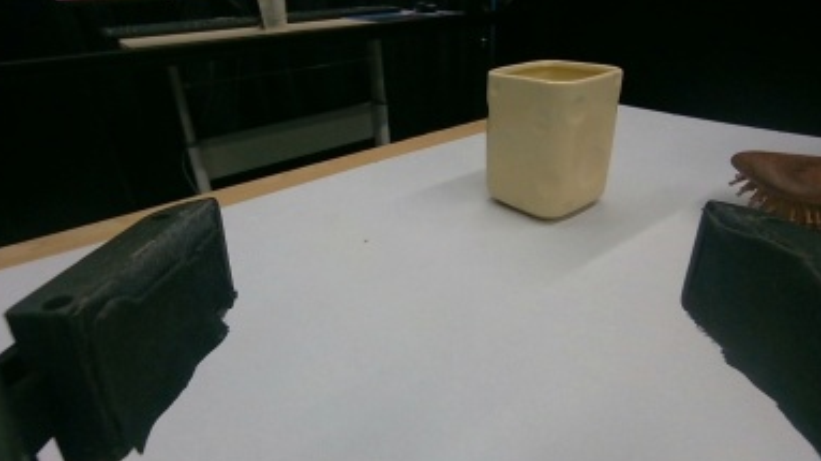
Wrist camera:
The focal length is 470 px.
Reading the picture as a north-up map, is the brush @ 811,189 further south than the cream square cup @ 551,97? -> yes
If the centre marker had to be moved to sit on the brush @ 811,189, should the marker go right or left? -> right
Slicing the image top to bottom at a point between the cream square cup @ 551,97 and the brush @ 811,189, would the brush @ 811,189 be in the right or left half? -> right
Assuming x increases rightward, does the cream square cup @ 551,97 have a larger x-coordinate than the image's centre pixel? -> yes
